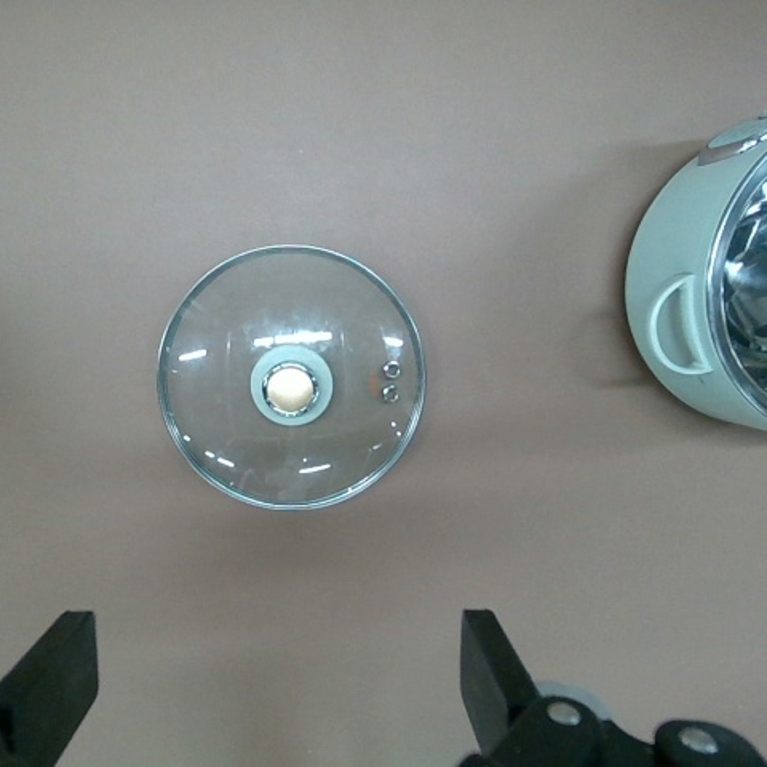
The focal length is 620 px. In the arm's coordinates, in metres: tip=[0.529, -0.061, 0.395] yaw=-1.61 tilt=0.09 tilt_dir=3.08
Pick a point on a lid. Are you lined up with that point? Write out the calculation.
Lid: pixel (291, 363)
Spot straight below the gripper: (308, 390)
Error right in the picture ~ -0.015 m
Error up in the picture ~ 0.020 m
Picture right, in the arm's axes = (cos(yaw), sin(yaw)) = (cos(-1.61), sin(-1.61)) = (-0.039, -0.999)
Picture up, in the arm's axes = (-sin(yaw), cos(yaw)) = (0.999, -0.039)
Move = error right * picture right + error up * picture up = -0.015 * (-0.039, -0.999) + 0.020 * (0.999, -0.039) = (0.021, 0.014) m
Target = tip + move = (0.529, -0.061) + (0.021, 0.014) = (0.550, -0.047) m
Distance to move = sqrt(0.021**2 + 0.014**2) = 0.025 m
Lined up (within 0.02 m)? 0.025 >= 0.02, so no
